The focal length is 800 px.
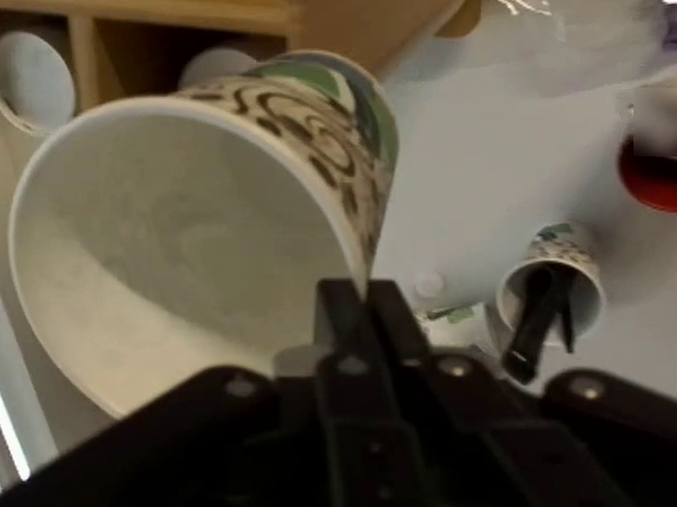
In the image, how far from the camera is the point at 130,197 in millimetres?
208

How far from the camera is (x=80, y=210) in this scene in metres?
0.198

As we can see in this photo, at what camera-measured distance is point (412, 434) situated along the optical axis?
10.5 cm

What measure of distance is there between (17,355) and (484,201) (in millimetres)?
643

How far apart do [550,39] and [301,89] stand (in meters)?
0.579

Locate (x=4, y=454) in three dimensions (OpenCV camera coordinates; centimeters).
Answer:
(-47.9, 29.1, 109.2)

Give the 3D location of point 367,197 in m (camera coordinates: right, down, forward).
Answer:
(0.007, -0.014, 0.194)

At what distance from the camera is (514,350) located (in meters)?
0.710

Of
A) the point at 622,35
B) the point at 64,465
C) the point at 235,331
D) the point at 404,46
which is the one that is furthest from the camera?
the point at 622,35

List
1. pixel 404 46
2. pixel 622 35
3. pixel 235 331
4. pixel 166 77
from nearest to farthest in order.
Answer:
pixel 235 331
pixel 166 77
pixel 404 46
pixel 622 35

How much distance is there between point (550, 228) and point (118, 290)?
2.149ft

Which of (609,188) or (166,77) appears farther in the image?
(609,188)

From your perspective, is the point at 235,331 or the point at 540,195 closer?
the point at 235,331

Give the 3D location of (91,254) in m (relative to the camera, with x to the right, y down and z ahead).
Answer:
(-0.066, 0.000, 0.205)

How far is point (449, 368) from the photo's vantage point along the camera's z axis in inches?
5.17

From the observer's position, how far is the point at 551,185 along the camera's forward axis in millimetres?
797

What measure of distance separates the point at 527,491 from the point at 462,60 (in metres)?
0.713

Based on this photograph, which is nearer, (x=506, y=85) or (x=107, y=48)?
(x=107, y=48)

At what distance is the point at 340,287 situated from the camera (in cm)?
16.3

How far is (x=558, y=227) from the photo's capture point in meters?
0.806

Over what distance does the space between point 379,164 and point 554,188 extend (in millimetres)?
608

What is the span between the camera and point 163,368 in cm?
21.3

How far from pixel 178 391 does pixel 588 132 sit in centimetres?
70.3
